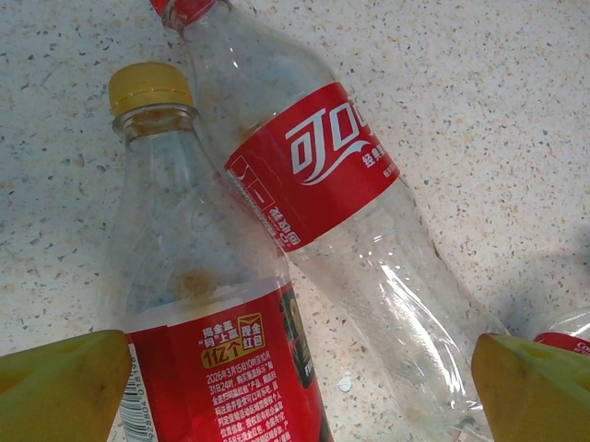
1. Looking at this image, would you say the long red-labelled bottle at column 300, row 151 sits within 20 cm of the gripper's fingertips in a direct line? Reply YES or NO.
YES
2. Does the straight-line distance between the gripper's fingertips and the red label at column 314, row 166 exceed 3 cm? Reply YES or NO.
YES
